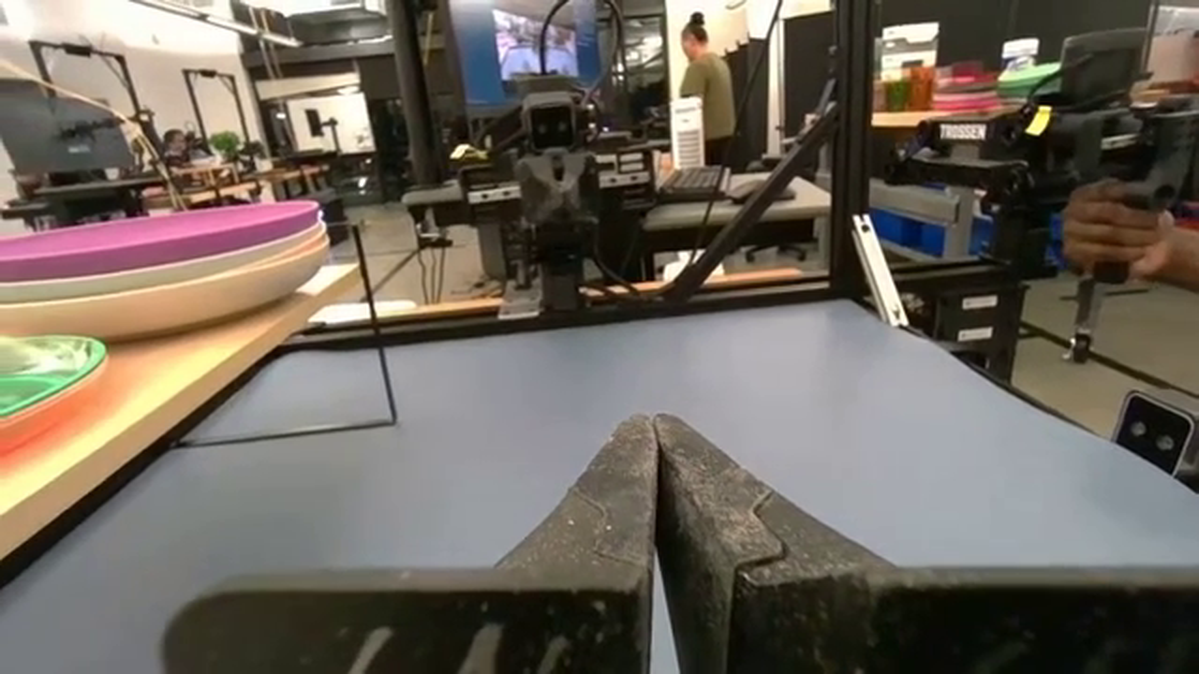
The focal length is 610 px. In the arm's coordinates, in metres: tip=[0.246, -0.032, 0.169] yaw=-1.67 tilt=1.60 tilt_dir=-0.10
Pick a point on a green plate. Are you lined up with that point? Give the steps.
Green plate: at (51, 362)
Where the gripper would land if lowered vertically: below the image
Gap right in the image ≈ -0.239 m
Gap up in the image ≈ 0.132 m
Image right, in the arm's axes = (cos(yaw), sin(yaw)) = (cos(-1.67), sin(-1.67)) = (-0.099, -0.995)
Image up, in the arm's axes = (-sin(yaw), cos(yaw)) = (0.995, -0.099)
Move = gap right · image right + gap up · image up = -0.239 · (-0.099, -0.995) + 0.132 · (0.995, -0.099) = (0.155, 0.225) m
Target = tip + move = (0.246, -0.032) + (0.155, 0.225) = (0.401, 0.193) m
Length of the move = √(0.155² + 0.225²) = 0.273 m
Lined up (within 0.02 m)? 0.273 ≥ 0.02, so no
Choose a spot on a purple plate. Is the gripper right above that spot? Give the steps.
Purple plate: at (115, 246)
Where the gripper would land if lowered vertically: below the image
Gap right in the image ≈ -0.248 m
Gap up in the image ≈ 0.194 m
Image right, in the arm's axes = (cos(yaw), sin(yaw)) = (cos(-1.67), sin(-1.67)) = (-0.099, -0.995)
Image up, in the arm's axes = (-sin(yaw), cos(yaw)) = (0.995, -0.099)
Move = gap right · image right + gap up · image up = -0.248 · (-0.099, -0.995) + 0.194 · (0.995, -0.099) = (0.218, 0.228) m
Target = tip + move = (0.246, -0.032) + (0.218, 0.228) = (0.464, 0.196) m
Length of the move = √(0.218² + 0.228²) = 0.315 m
Lined up (within 0.02 m)? 0.315 ≥ 0.02, so no
